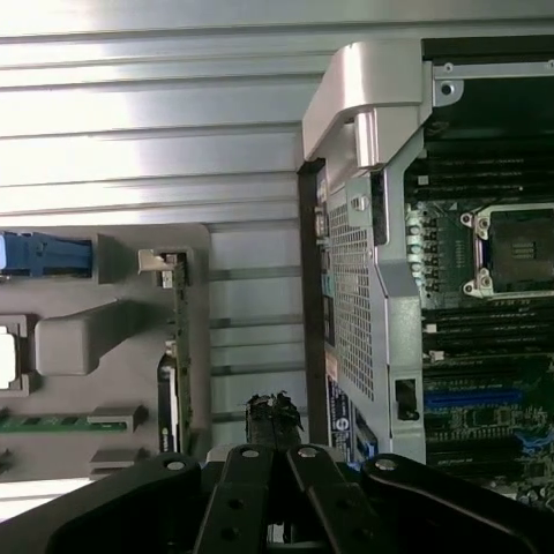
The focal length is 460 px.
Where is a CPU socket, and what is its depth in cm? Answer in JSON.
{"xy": [523, 241], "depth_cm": 36.3}
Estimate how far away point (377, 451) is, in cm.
23.7
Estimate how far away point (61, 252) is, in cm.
28.0
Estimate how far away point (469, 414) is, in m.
0.370
